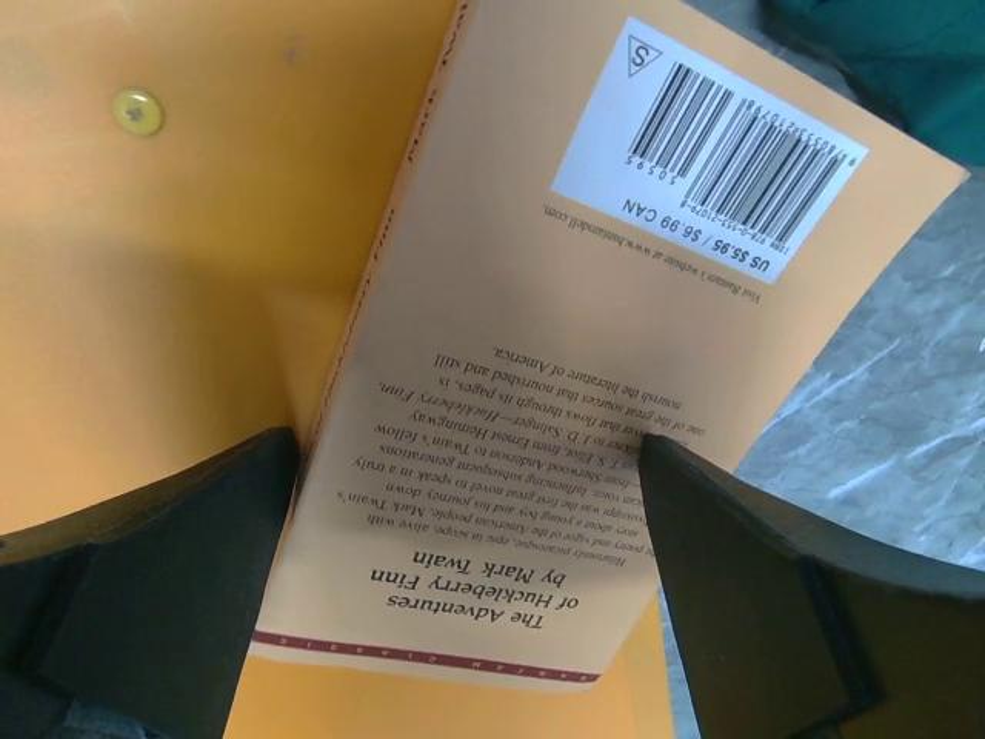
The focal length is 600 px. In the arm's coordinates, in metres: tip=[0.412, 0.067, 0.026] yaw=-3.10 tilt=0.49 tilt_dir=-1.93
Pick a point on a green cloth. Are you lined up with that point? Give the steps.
Green cloth: pixel (911, 54)
Spot straight below the gripper: (466, 445)
Offset right in the picture ≈ 0.087 m
Offset up in the picture ≈ 0.087 m
Picture right, in the arm's axes = (cos(yaw), sin(yaw)) = (cos(-3.10), sin(-3.10)) = (-0.999, -0.042)
Picture up, in the arm's axes = (-sin(yaw), cos(yaw)) = (0.042, -0.999)
Move = offset right × picture right + offset up × picture up = 0.087 × (-0.999, -0.042) + 0.087 × (0.042, -0.999) = (-0.083, -0.091) m
Target = tip + move = (0.412, 0.067) + (-0.083, -0.091) = (0.329, -0.024) m
Length of the move = √((-0.083)² + (-0.091)²) = 0.123 m
Lined up (within 0.02 m)? 0.123 ≥ 0.02, so no
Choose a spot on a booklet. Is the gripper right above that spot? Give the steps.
Booklet: pixel (637, 222)
Spot straight below the gripper: (466, 445)
Offset right in the picture ≈ 0.032 m
Offset up in the picture ≈ 0.057 m
Picture right, in the arm's axes = (cos(yaw), sin(yaw)) = (cos(-3.10), sin(-3.10)) = (-0.999, -0.042)
Picture up, in the arm's axes = (-sin(yaw), cos(yaw)) = (0.042, -0.999)
Move = offset right × picture right + offset up × picture up = 0.032 × (-0.999, -0.042) + 0.057 × (0.042, -0.999) = (-0.030, -0.058) m
Target = tip + move = (0.412, 0.067) + (-0.030, -0.058) = (0.382, 0.009) m
Length of the move = √((-0.030)² + (-0.058)²) = 0.065 m
Lined up (within 0.02 m)? 0.065 ≥ 0.02, so no
